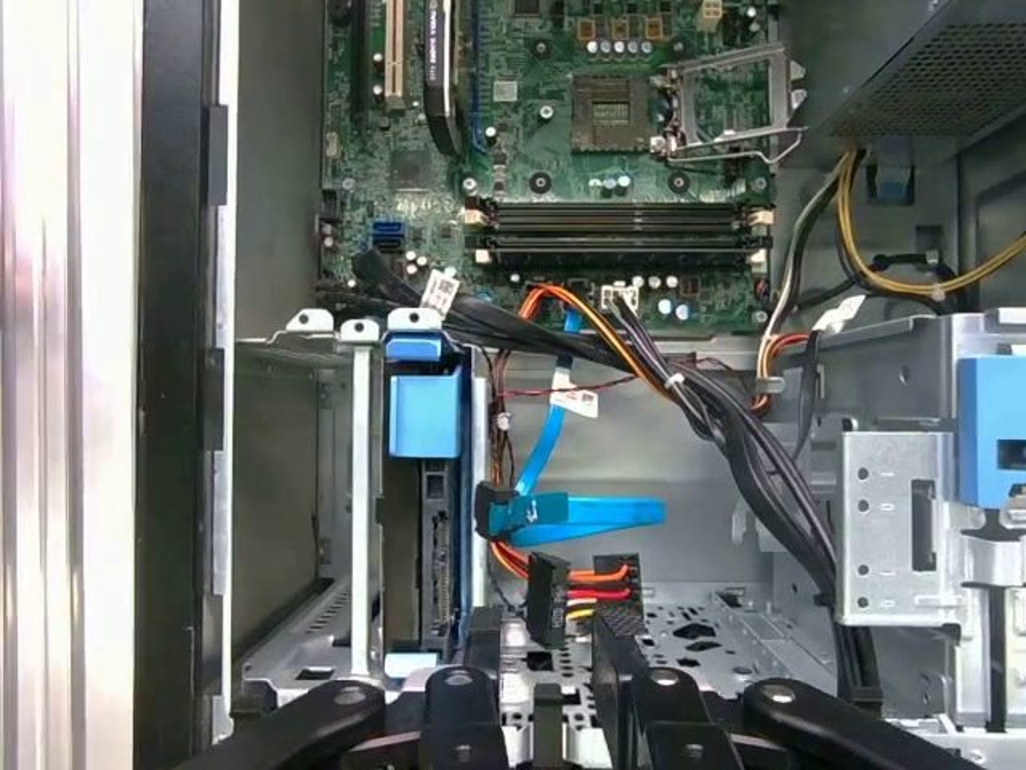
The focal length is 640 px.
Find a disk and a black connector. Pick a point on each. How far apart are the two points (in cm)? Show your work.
Disk: at (424, 538), depth ≈ 20.9 cm
Black connector: at (547, 597), depth ≈ 17.8 cm
Gap in the image plane ≈ 4.0 cm
Depth gap = 20.9 - 17.8 = 3.1 cm
Straight-line distance = √(gap in the image plane² + depth gap²) = √(4.0² + 3.1²) = 5.1 cm
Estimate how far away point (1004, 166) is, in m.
0.321
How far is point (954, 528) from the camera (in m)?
0.196
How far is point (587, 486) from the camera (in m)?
0.360
